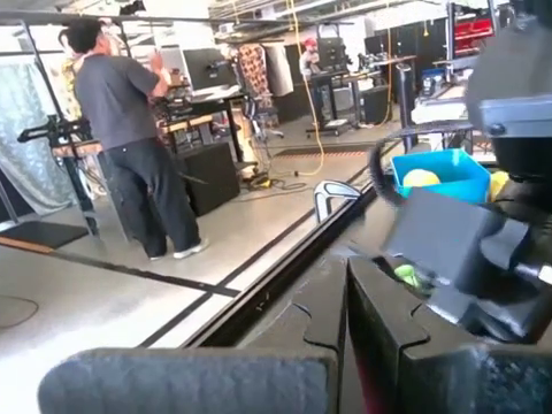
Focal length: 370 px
Please report how much more distance separates the camera from the point at column 316, row 269 than from the point at column 362, row 292. In feet, please.
approx. 1.3 feet
Can you tell how far the point at column 153, row 330 is from the camera, in feet?
approx. 6.2 feet
What's the length of the vector from the point at column 27, row 261 to the point at column 197, row 274, in feet?
approx. 5.6 feet
What is the true 3D distance from the point at column 316, row 269 to the point at column 151, row 263, in feet?
approx. 7.9 feet
